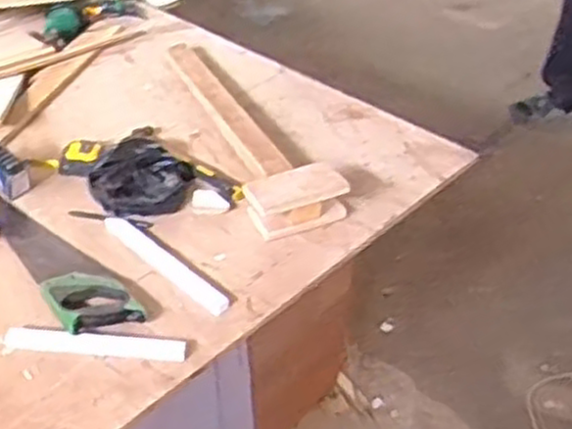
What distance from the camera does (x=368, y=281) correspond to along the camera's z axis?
2267 millimetres

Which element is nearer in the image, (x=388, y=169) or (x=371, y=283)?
(x=388, y=169)

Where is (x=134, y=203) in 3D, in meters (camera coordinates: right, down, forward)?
(-0.264, -0.020, 1.333)

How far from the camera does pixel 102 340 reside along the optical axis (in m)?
1.11

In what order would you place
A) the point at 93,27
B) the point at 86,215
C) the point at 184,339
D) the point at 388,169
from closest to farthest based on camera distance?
the point at 184,339 → the point at 86,215 → the point at 388,169 → the point at 93,27

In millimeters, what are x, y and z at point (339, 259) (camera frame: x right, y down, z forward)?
(87, 73, 1273)

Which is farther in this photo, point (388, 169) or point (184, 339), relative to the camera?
point (388, 169)

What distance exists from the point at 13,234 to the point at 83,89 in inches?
18.52

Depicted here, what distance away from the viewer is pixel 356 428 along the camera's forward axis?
1966 millimetres

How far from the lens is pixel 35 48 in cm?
177.5

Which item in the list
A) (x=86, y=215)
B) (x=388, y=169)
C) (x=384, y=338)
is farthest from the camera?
(x=384, y=338)

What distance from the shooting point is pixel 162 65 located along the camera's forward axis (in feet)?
5.63

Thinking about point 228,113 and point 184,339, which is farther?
point 228,113

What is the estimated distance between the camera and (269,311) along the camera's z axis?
116.4 centimetres

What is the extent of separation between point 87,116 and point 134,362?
69.8 cm

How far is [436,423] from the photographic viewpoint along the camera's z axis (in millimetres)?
2010

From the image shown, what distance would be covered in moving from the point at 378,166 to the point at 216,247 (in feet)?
1.25

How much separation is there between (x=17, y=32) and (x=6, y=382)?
40.63 inches

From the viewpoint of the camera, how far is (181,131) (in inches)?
61.24

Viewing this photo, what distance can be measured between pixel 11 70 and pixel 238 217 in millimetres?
709

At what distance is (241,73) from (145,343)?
2.874 ft

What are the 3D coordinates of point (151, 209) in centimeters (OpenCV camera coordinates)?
(-23.4, -0.9, 133.0)

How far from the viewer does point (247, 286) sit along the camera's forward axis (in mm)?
1233
